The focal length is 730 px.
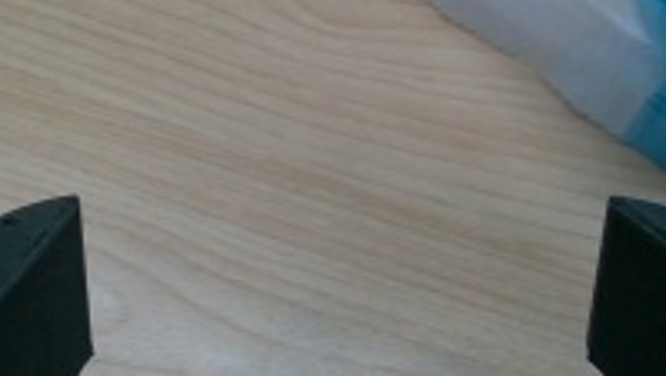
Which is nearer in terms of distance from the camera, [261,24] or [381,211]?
[381,211]

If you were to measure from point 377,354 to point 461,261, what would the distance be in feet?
0.085

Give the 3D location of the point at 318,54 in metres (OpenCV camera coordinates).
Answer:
(-0.004, -0.032, 0.177)

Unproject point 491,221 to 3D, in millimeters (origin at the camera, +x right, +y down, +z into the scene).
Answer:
(32, 7, 149)

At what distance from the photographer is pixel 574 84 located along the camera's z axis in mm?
171

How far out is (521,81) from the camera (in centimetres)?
17.7

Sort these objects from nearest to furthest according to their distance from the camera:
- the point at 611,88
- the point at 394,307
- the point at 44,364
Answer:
1. the point at 44,364
2. the point at 394,307
3. the point at 611,88

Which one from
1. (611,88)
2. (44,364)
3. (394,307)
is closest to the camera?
(44,364)

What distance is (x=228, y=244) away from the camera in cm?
14.2

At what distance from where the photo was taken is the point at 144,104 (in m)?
0.166

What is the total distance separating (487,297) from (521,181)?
0.098ft

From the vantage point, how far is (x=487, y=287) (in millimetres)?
142

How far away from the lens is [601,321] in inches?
3.97

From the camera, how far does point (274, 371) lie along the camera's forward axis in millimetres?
131

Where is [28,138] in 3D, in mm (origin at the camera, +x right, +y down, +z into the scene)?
(-69, -11, 160)

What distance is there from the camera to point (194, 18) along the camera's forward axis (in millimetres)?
187

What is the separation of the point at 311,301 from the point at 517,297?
39 millimetres

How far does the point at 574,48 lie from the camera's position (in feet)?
0.558

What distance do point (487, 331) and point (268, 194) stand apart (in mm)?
51

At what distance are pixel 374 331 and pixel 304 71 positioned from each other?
6.7 centimetres

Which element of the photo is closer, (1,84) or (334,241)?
(334,241)

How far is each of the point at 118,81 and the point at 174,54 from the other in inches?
0.61
